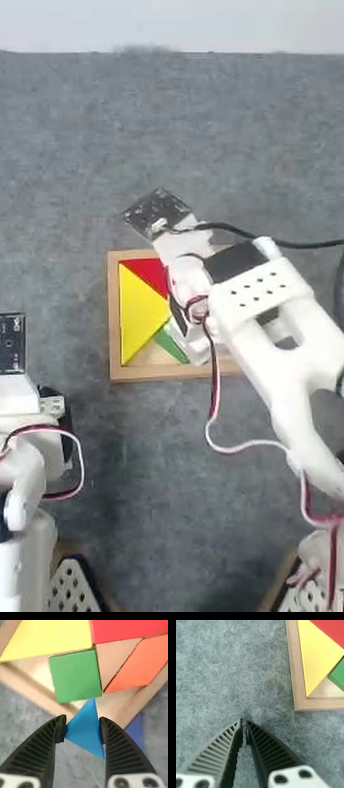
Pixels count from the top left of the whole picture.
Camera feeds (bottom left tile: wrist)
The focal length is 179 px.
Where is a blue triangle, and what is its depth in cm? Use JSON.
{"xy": [85, 732], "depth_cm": 11.4}
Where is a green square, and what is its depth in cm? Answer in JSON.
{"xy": [74, 675], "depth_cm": 13.6}
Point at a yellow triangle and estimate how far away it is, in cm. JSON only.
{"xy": [53, 630], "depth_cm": 12.6}
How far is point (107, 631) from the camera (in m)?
0.127
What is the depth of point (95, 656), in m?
0.132
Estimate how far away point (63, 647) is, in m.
0.130
